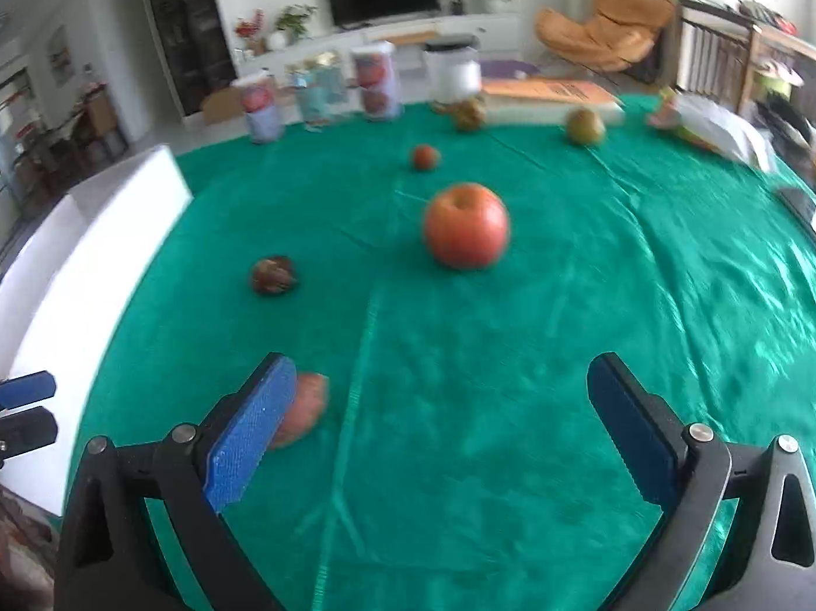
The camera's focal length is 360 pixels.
the red apple at [464, 220] grip opening = 6.4 centimetres
the red apple at [464, 220] z distance from camera = 25.3 centimetres
